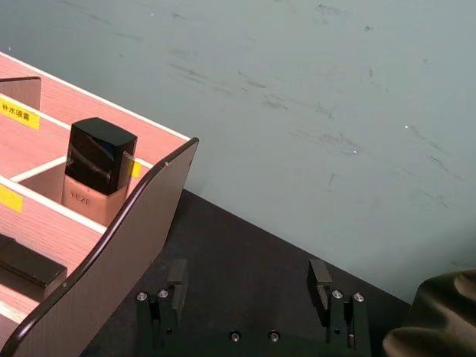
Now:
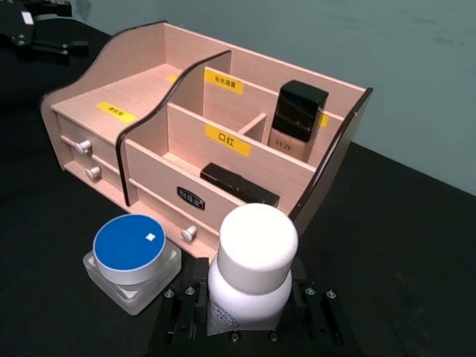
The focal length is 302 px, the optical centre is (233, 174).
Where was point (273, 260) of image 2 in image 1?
out of view
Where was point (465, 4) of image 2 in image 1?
[286, 74]
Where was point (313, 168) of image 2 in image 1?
[102, 229]
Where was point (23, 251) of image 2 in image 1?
out of view
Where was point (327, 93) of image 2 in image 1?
[135, 136]
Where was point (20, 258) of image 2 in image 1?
out of view
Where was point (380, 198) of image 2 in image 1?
[218, 258]
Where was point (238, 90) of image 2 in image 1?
[33, 124]
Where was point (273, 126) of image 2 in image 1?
[66, 173]
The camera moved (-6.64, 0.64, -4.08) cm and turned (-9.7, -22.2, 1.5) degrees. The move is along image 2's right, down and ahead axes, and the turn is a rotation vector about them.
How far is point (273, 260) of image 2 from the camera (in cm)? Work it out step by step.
Match in image 1: out of view, so can't triangulate
Estimated depth ≈ 11.9 cm
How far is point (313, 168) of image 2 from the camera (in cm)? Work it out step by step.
Match in image 1: (102, 229)
Lens distortion: small
Corrected for the turn = (102, 229) rotated by (9.7, 22.2, -1.5) degrees = (228, 176)
Shift in x = 228 - 313 = -85 px
Pixels from centre = 228 - 233 = -5 px
Depth = (focal length * move right - pixels from centre * move ahead) / shift = (302 * (-6.64) - (-5) * (-4.08)) / (-85) = (-2005.28 - 20.4) / (-85) = -2025.68 / (-85) = 23.8 cm
